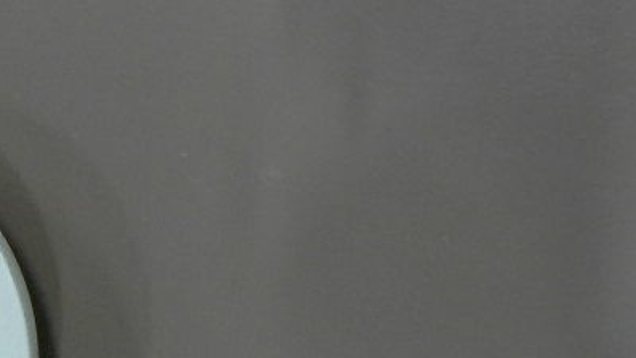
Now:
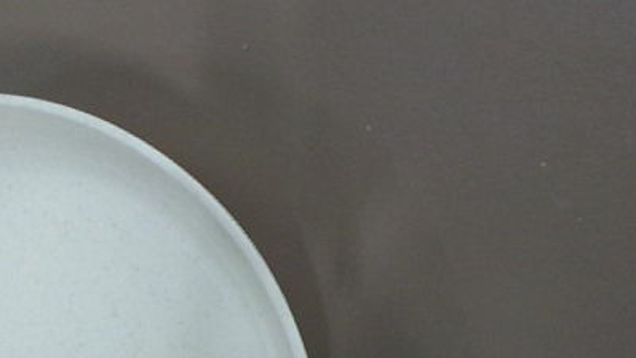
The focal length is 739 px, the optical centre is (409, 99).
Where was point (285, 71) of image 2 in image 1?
[19, 99]
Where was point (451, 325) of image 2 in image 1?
[131, 265]
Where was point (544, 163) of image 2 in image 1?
[182, 153]
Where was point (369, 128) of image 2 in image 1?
[74, 135]
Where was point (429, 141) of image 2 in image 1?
[111, 142]
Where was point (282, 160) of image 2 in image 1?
[20, 160]
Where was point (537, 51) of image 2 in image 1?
[174, 78]
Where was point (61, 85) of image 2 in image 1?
out of view
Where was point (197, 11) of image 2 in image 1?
out of view
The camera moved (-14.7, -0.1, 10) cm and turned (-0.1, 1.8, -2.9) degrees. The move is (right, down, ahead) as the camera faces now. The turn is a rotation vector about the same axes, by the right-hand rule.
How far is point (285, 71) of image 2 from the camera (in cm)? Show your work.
Same point in image 1: (19, 99)
Lens distortion: small
With the camera's turn undone = (19, 99) rotated by (0.1, -1.8, 2.9) degrees = (-11, 77)
Shift in x = -11 - 285 = -296 px
Pixels from centre = -11 - 409 = -420 px
Depth = (focal length * move right - pixels from centre * move ahead) / shift = (739 * (-14.7) - (-420) * 10) / (-296) = (-10863.3 - (-4200)) / (-296) = -6663.3 / (-296) = 22.5 cm
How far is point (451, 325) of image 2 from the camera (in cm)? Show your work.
Same point in image 1: (131, 265)
Lens distortion: small
With the camera's turn undone = (131, 265) rotated by (0.1, -1.8, 2.9) degrees = (96, 251)
Shift in x = 96 - 451 = -355 px
Pixels from centre = 96 - 409 = -313 px
Depth = (focal length * move right - pixels from centre * move ahead) / shift = (739 * (-14.7) - (-313) * 10) / (-355) = (-10863.3 - (-3130)) / (-355) = -7733.3 / (-355) = 21.8 cm
